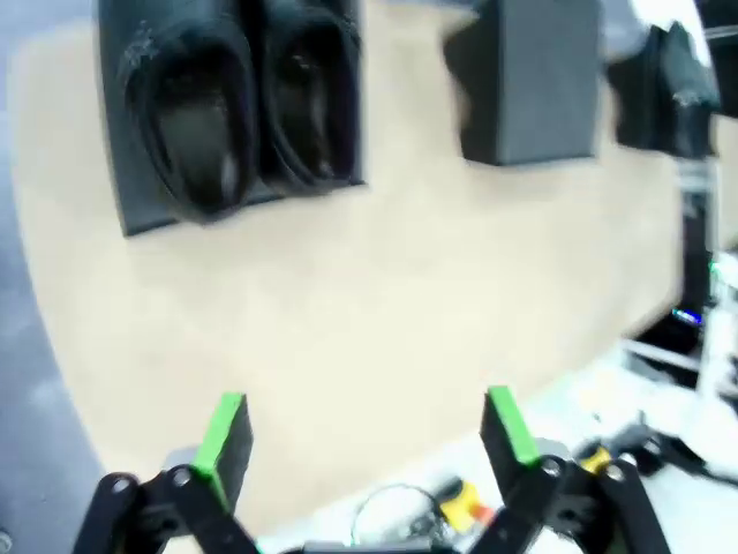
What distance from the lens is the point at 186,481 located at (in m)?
0.092

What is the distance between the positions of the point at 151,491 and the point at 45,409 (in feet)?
3.931

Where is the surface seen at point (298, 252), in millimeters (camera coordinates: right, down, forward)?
(-69, -31, 410)

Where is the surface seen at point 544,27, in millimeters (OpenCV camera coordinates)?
(205, -297, 392)

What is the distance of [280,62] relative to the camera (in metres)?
0.213

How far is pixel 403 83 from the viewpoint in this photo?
436 millimetres

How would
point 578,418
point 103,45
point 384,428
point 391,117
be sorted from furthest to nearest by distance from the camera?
point 578,418
point 384,428
point 391,117
point 103,45

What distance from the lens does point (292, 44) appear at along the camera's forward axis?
0.687ft

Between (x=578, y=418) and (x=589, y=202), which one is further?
(x=578, y=418)

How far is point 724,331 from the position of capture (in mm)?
1600

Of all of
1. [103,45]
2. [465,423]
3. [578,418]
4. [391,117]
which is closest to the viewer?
[103,45]

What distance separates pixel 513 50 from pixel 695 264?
1691mm

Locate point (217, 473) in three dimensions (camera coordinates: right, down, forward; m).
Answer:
(-0.041, 0.051, 0.100)

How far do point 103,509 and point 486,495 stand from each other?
3.001 feet

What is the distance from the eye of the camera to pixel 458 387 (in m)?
0.540

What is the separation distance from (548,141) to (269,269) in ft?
1.185

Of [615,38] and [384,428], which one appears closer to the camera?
[384,428]

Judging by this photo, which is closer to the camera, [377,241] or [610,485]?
[610,485]

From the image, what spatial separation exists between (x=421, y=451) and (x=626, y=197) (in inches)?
23.49

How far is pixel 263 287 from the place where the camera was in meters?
0.397

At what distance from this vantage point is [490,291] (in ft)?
1.772

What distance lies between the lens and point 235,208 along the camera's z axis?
0.773 feet

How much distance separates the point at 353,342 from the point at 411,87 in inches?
11.65
